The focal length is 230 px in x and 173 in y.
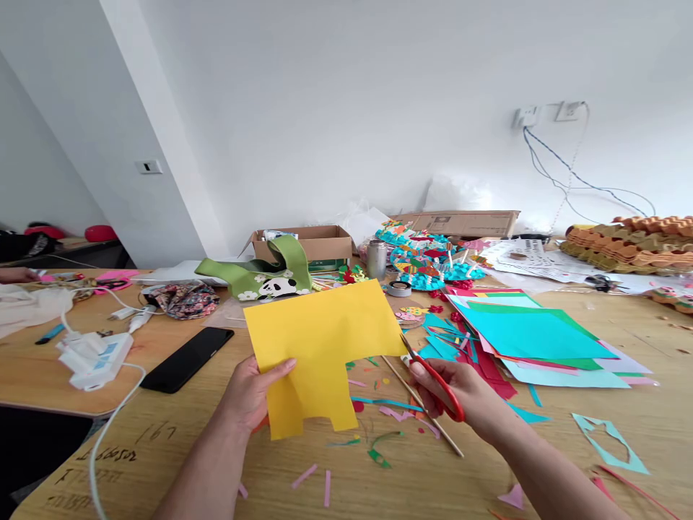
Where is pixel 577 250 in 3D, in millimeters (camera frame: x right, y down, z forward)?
(917, -53, 950)

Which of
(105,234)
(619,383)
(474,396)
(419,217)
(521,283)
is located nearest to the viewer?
(474,396)

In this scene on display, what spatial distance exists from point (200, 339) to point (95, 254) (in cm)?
166.8

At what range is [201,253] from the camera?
1.31 meters

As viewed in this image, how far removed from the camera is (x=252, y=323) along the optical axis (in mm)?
327

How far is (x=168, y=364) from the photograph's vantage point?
16.68 inches

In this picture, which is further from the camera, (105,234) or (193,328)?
(105,234)

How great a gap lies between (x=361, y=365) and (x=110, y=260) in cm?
198.9

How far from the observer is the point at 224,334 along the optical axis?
19.63 inches

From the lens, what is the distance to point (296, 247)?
0.51 m

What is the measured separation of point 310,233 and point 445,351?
676mm

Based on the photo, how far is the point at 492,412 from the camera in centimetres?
23.0

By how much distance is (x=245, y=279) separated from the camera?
544 millimetres

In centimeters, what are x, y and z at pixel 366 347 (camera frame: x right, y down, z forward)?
(2.7, 15.7, 31.0)

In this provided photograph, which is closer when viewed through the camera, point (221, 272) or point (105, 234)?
point (221, 272)

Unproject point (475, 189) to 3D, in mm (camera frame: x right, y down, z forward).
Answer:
(530, -387, 961)

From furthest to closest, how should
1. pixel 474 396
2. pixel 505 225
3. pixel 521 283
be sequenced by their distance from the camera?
1. pixel 505 225
2. pixel 521 283
3. pixel 474 396

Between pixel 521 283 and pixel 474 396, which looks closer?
pixel 474 396

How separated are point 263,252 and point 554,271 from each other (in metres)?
0.99

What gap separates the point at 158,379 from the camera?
15.48 inches

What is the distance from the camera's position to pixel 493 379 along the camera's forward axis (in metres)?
0.40

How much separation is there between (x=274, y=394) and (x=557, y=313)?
660 millimetres

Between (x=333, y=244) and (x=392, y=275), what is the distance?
25.3 cm
